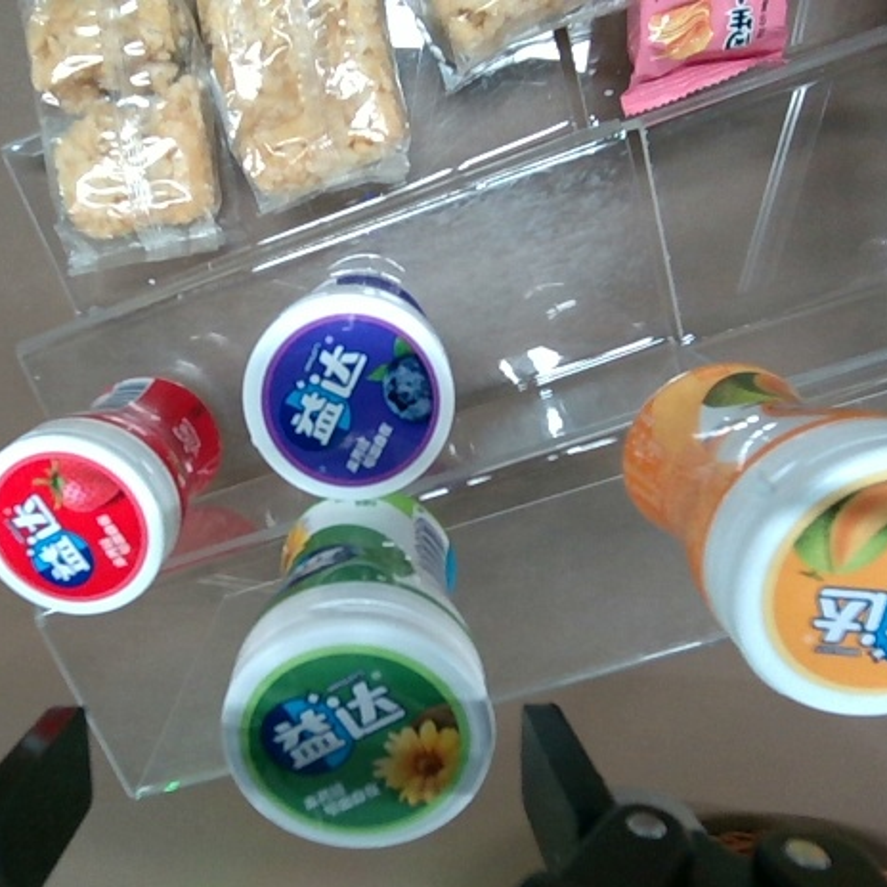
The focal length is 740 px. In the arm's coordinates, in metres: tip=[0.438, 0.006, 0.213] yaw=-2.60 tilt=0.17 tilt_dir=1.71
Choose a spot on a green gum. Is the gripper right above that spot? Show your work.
Green gum: at (354, 717)
Going straight down, the gripper lands at: (312, 712)
Error right in the picture ≈ 0.010 m
Error up in the picture ≈ 0.005 m
Picture right, in the arm's axes = (cos(yaw), sin(yaw)) = (cos(-2.60), sin(-2.60)) = (-0.857, -0.516)
Picture up, in the arm's axes = (-sin(yaw), cos(yaw)) = (0.516, -0.857)
Move = error right × picture right + error up × picture up = 0.010 × (-0.857, -0.516) + 0.005 × (0.516, -0.857) = (-0.006, -0.009) m
Target = tip + move = (0.438, 0.006) + (-0.006, -0.009) = (0.432, -0.003) m
Distance to move = √((-0.006)² + (-0.009)²) = 0.011 m
Lined up (within 0.02 m)? 0.011 < 0.02, so yes
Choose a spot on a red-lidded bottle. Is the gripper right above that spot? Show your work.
Red-lidded bottle: at (69, 520)
Going straight down, the gripper lands at: (312, 712)
Error right in the picture ≈ -0.073 m
Error up in the picture ≈ 0.023 m
Picture right, in the arm's axes = (cos(yaw), sin(yaw)) = (cos(-2.60), sin(-2.60)) = (-0.857, -0.516)
Picture up, in the arm's axes = (-sin(yaw), cos(yaw)) = (0.516, -0.857)
Move = error right × picture right + error up × picture up = -0.073 × (-0.857, -0.516) + 0.023 × (0.516, -0.857) = (0.074, 0.018) m
Target = tip + move = (0.438, 0.006) + (0.074, 0.018) = (0.512, 0.024) m
Distance to move = √(0.074² + 0.018²) = 0.076 m
Lined up (within 0.02 m)? 0.076 ≥ 0.02, so no
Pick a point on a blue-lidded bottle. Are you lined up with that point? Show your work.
Blue-lidded bottle: at (350, 406)
Going straight down, the gripper lands at: (312, 712)
Error right in the picture ≈ 0.006 m
Error up in the picture ≈ 0.055 m
Picture right, in the arm's axes = (cos(yaw), sin(yaw)) = (cos(-2.60), sin(-2.60)) = (-0.857, -0.516)
Picture up, in the arm's axes = (-sin(yaw), cos(yaw)) = (0.516, -0.857)
Move = error right × picture right + error up × picture up = 0.006 × (-0.857, -0.516) + 0.055 × (0.516, -0.857) = (0.023, -0.050) m
Target = tip + move = (0.438, 0.006) + (0.023, -0.050) = (0.461, -0.044) m
Distance to move = √(0.023² + (-0.050)²) = 0.055 m
Lined up (within 0.02 m)? 0.055 ≥ 0.02, so no
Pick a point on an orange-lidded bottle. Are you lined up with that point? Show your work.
Orange-lidded bottle: at (847, 574)
Going straight down, the gripper lands at: (312, 712)
Error right in the picture ≈ 0.099 m
Error up in the picture ≈ 0.036 m
Picture right, in the arm's axes = (cos(yaw), sin(yaw)) = (cos(-2.60), sin(-2.60)) = (-0.857, -0.516)
Picture up, in the arm's axes = (-sin(yaw), cos(yaw)) = (0.516, -0.857)
Move = error right × picture right + error up × picture up = 0.099 × (-0.857, -0.516) + 0.036 × (0.516, -0.857) = (-0.066, -0.082) m
Target = tip + move = (0.438, 0.006) + (-0.066, -0.082) = (0.372, -0.076) m
Distance to move = √((-0.066)² + (-0.082)²) = 0.105 m
Lined up (within 0.02 m)? 0.105 ≥ 0.02, so no
